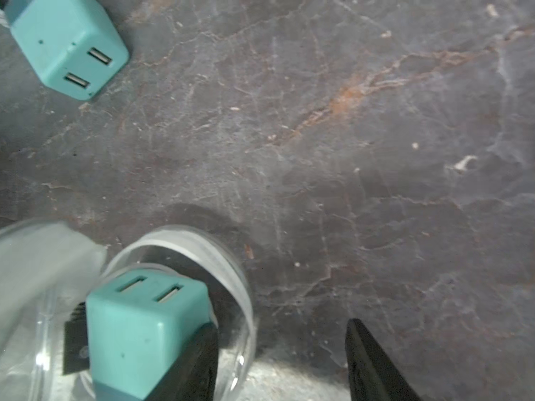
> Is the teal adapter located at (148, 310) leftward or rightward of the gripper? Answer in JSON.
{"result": "left"}
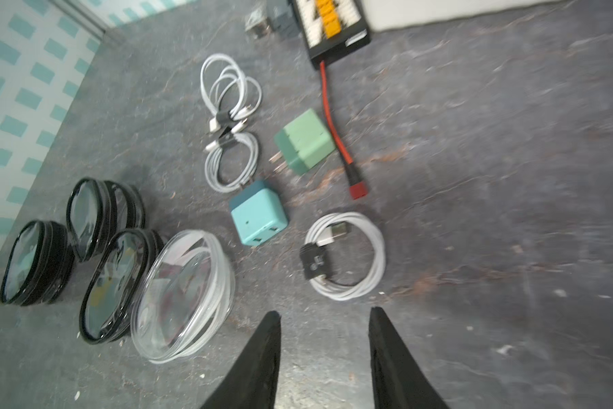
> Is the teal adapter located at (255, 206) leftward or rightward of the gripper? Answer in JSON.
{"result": "left"}
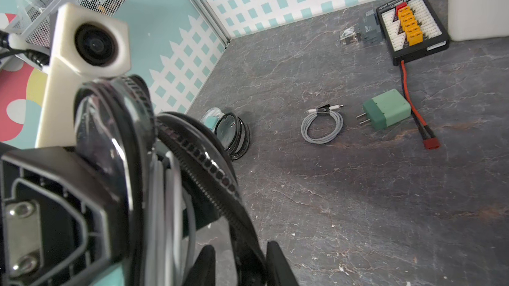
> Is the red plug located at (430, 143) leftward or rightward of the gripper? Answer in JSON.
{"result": "right"}
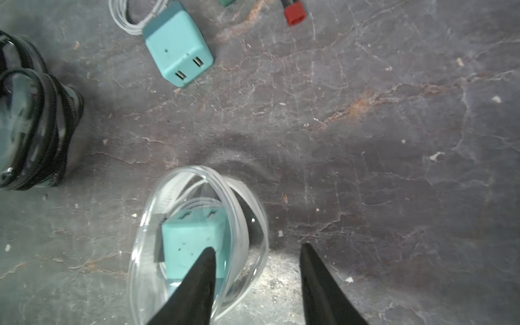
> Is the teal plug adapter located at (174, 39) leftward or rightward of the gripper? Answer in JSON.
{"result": "left"}
